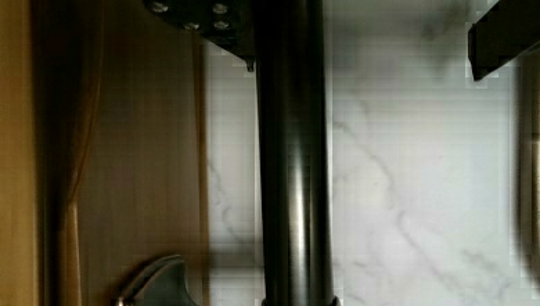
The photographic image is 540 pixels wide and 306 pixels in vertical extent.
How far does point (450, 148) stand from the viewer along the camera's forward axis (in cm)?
19.8

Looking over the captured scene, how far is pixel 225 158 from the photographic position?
0.692 ft

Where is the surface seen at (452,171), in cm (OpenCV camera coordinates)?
(8.5, 0.8, 19.8)

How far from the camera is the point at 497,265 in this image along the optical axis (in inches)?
7.72

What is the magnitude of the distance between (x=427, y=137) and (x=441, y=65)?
0.03m

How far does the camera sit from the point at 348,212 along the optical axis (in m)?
0.21

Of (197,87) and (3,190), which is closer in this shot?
(3,190)

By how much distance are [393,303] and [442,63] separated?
11.6 centimetres

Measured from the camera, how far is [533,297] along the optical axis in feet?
0.64

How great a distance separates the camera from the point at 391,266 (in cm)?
20.3

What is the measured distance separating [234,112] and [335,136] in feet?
0.17

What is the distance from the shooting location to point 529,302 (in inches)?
7.65

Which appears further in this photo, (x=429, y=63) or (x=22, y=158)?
(x=429, y=63)

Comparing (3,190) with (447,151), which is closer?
(3,190)

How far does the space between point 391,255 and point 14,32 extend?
175 millimetres

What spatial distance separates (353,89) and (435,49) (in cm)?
4.1

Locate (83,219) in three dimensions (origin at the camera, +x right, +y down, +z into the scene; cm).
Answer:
(-4.7, 1.7, 10.9)

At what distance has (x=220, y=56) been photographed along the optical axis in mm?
211

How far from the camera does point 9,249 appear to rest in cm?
9.1

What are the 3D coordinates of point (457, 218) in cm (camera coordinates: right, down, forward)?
(8.7, 3.0, 19.8)

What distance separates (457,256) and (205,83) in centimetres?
14.5
